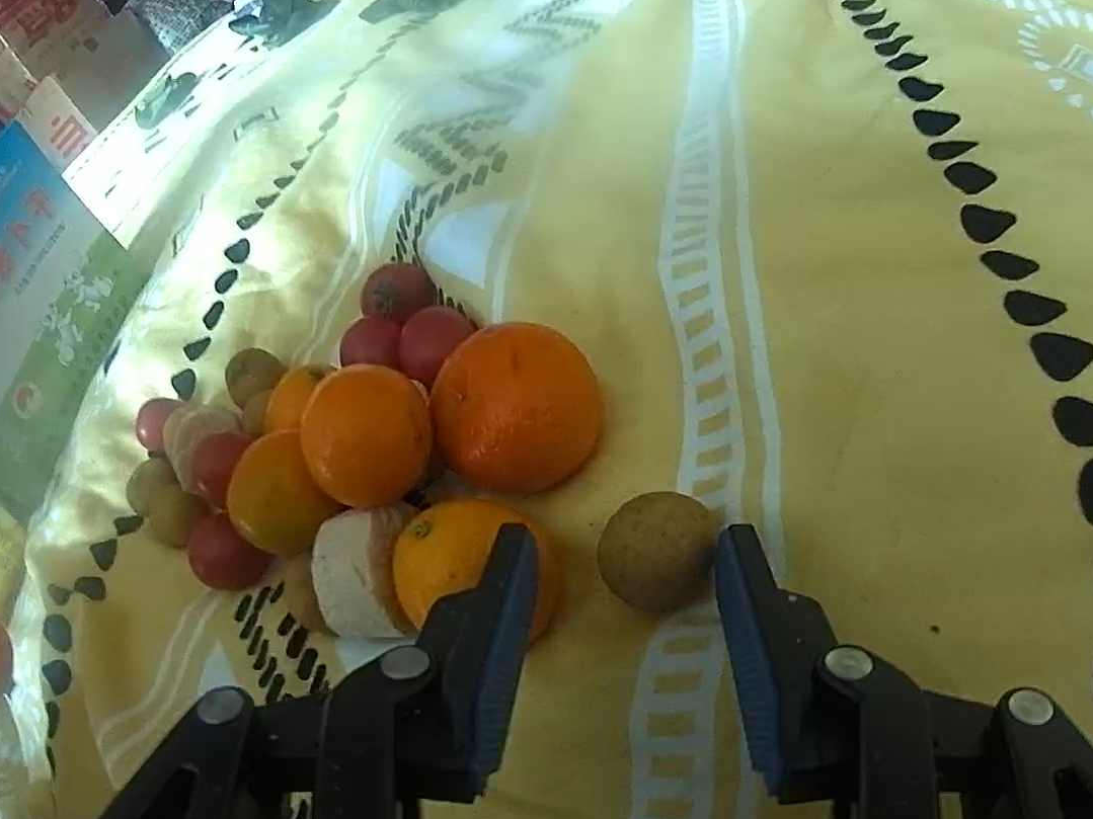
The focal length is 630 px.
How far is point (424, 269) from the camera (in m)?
0.208
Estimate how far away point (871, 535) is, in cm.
11.2
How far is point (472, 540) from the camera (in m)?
0.124
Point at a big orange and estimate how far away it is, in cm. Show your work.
Location: (519, 422)
Edge pixels: (431, 408), (604, 408)
Size in the image = 604 − 431 = 173 px
True size ≈ 4.2 cm
Distance = focal length × true size ÷ size in the image = 630 × 4.2 ÷ 173 = 15.3 cm
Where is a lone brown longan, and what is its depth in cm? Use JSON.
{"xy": [653, 548], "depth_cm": 12.0}
